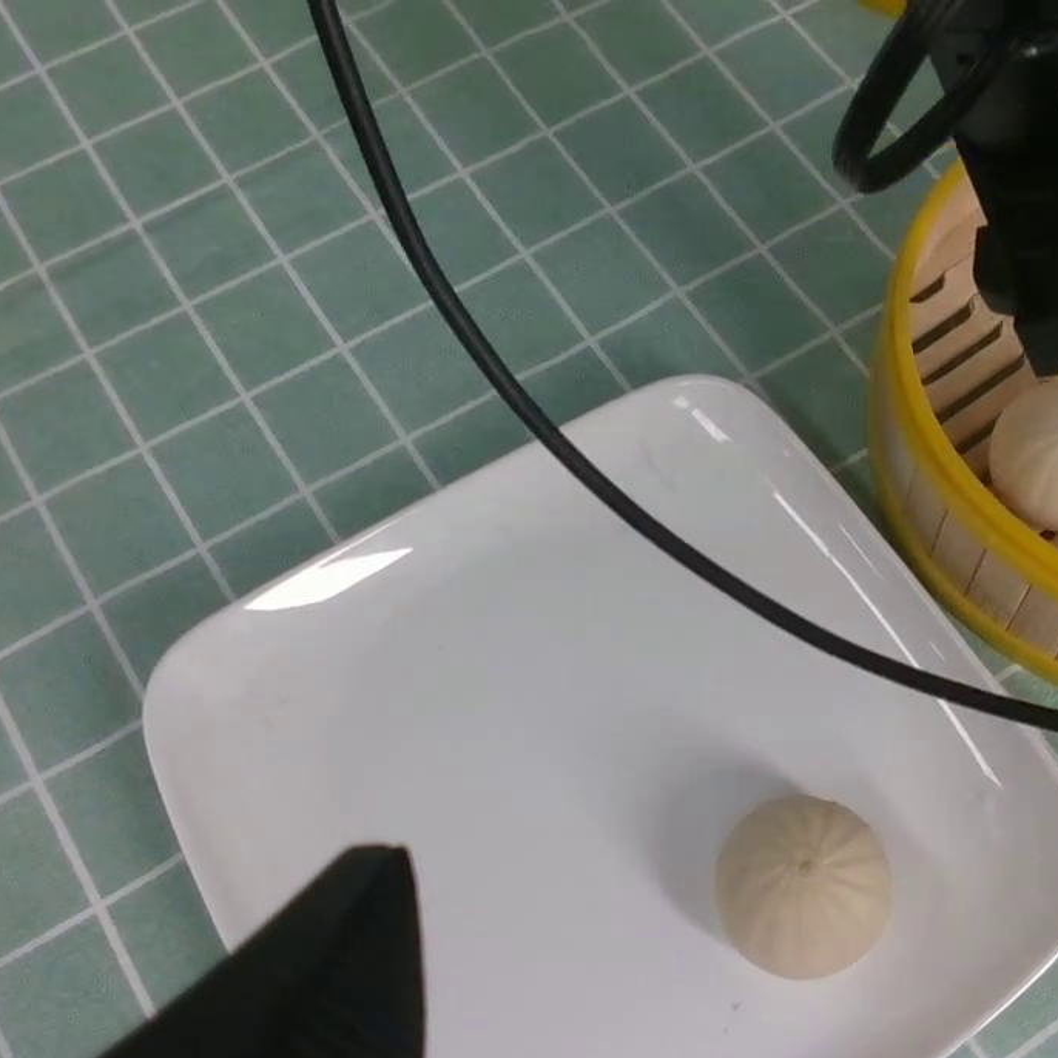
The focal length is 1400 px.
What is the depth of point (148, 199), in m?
0.575
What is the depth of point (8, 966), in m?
0.434
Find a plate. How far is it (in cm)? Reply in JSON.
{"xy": [485, 696], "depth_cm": 46.9}
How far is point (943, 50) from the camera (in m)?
0.278
